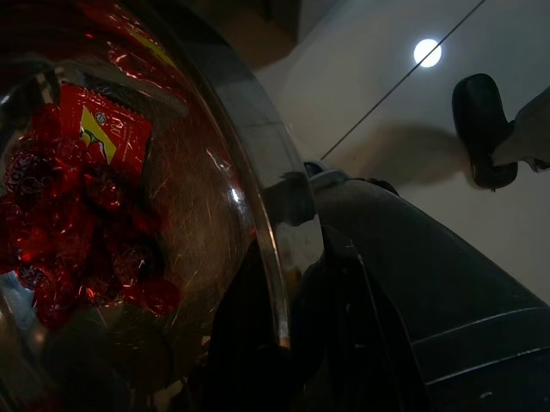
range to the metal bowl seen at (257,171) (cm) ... 6
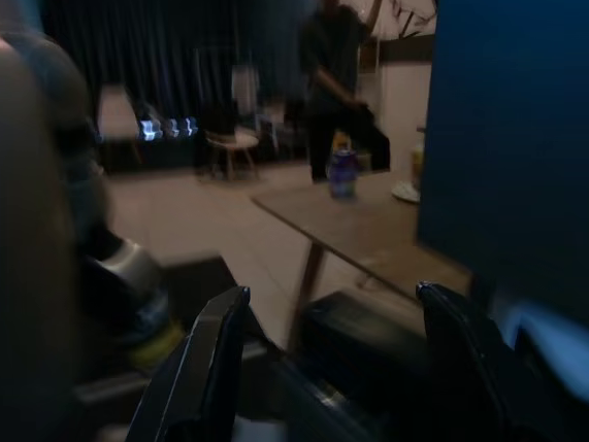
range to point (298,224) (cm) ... 105
